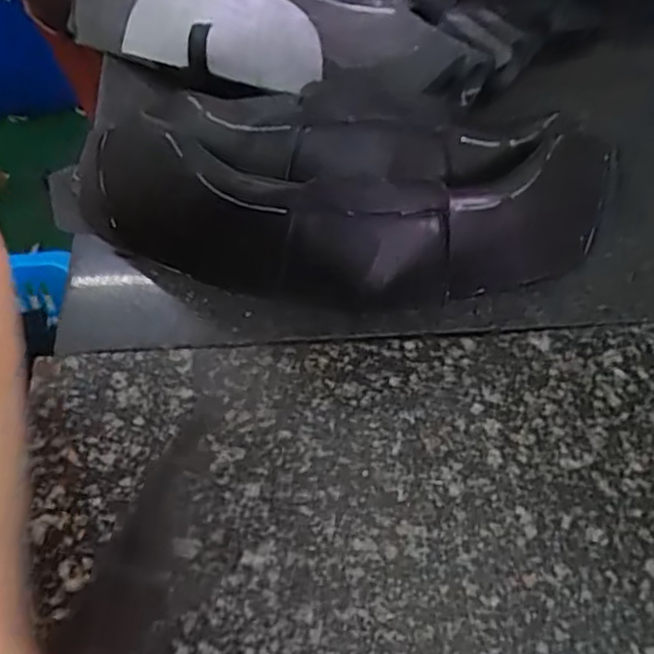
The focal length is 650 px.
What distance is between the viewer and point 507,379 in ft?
1.005

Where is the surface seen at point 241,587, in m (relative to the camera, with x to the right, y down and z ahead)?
(-0.032, 0.098, 0.245)

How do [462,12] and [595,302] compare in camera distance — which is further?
[462,12]

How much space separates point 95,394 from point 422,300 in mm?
164

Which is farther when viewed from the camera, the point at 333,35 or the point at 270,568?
the point at 333,35

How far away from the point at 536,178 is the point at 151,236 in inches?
7.67

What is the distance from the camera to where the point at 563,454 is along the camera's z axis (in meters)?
0.284

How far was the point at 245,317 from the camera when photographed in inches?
12.87

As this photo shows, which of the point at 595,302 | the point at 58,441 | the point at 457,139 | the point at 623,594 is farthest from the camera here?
the point at 595,302

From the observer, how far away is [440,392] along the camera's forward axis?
0.988ft

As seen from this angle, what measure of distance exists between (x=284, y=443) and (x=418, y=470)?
5.9cm

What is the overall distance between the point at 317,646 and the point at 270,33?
356 mm

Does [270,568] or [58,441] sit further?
[58,441]

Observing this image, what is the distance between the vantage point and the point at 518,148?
0.310m

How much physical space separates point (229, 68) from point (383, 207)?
18.8 centimetres

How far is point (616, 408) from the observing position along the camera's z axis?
0.300m

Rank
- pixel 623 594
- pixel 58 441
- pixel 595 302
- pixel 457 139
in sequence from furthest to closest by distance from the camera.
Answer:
pixel 595 302, pixel 457 139, pixel 58 441, pixel 623 594

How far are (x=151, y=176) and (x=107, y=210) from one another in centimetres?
4.2

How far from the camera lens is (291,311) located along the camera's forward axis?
32.6cm

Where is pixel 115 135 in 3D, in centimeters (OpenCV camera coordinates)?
(-11.2, -10.1, 34.3)

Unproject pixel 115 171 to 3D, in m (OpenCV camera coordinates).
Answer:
(-0.112, -0.082, 0.342)

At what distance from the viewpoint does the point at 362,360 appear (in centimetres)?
31.1

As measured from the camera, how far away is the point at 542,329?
327 mm
